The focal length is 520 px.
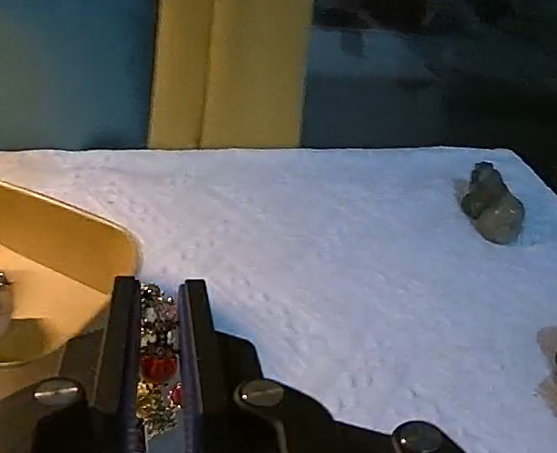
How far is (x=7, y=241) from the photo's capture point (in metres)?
0.31

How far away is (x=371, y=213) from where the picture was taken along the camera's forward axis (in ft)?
1.34

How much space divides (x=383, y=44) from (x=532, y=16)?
31.3 cm

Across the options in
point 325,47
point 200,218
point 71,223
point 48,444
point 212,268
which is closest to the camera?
point 48,444

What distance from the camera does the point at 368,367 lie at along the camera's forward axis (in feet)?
0.92

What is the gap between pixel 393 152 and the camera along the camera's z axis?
494 millimetres

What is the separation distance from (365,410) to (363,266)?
11.9 cm

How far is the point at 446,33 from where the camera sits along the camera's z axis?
67.3 centimetres

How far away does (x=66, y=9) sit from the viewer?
0.38 m

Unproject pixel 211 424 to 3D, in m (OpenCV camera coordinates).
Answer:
(-0.009, 0.031, 0.075)

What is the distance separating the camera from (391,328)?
30.7 cm

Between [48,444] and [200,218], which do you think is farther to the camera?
[200,218]

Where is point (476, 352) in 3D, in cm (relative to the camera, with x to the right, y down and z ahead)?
(12.3, 7.8, 29.1)

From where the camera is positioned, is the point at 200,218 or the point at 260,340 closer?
the point at 260,340

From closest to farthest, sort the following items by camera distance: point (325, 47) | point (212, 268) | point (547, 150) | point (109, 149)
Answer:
point (212, 268)
point (109, 149)
point (325, 47)
point (547, 150)

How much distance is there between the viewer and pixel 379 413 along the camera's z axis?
0.835ft

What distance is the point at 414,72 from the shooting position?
68.3cm

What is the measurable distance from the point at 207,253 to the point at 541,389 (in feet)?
0.78

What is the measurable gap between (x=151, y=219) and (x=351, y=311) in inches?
6.44

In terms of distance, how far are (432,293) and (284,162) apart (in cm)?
19.2

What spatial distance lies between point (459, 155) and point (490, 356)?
0.26 metres

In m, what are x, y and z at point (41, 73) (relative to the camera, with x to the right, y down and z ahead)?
(-0.207, -0.134, 0.405)
